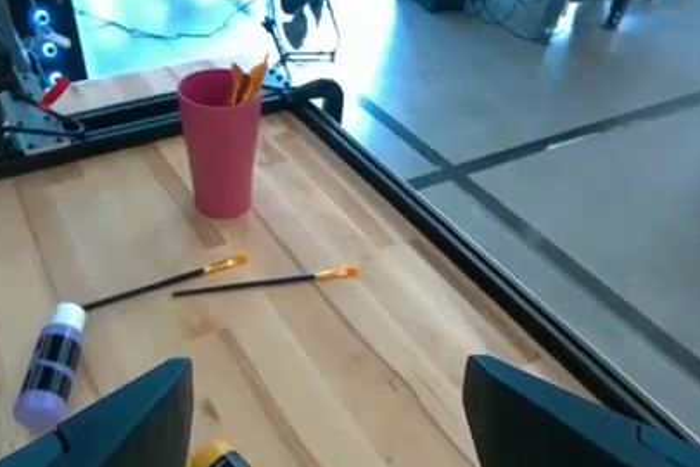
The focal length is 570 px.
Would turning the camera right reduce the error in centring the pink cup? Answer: no
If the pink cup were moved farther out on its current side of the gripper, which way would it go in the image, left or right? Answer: left
